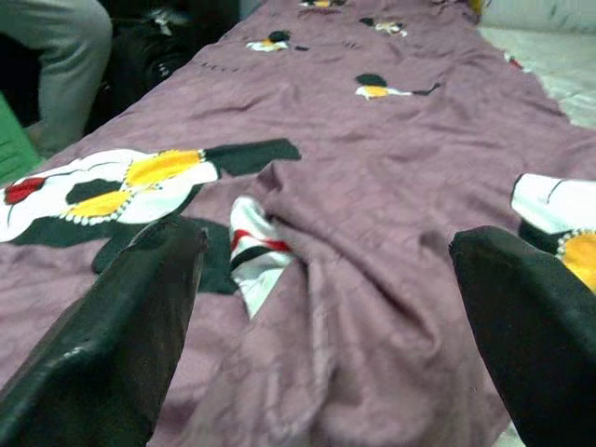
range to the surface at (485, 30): 118 cm
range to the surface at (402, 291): 15 cm
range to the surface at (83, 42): 84 cm
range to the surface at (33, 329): 18 cm
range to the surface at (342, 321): 14 cm
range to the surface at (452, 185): 29 cm
